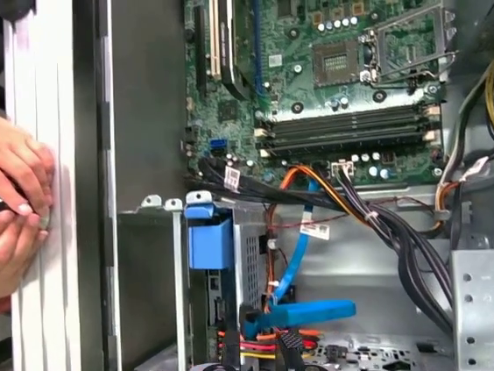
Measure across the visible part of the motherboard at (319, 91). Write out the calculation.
True span ≈ 24.8 cm
Opposite edges: (187, 90), (443, 93)
Span in pixels = √((443 - 187)² + (93 - 90)²) = 256 px
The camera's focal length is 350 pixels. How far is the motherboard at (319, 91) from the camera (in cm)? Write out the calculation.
Distance = focal length × true span / span in pixels = 350 × 24.8 / 256 = 33.9 cm
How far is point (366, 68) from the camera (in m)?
0.318
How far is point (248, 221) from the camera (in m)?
0.250
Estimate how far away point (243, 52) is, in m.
0.305
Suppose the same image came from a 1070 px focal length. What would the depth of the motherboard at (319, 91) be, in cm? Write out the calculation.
Distance = focal length × true span / span in pixels = 1070 × 24.8 / 256 = 103.7 cm
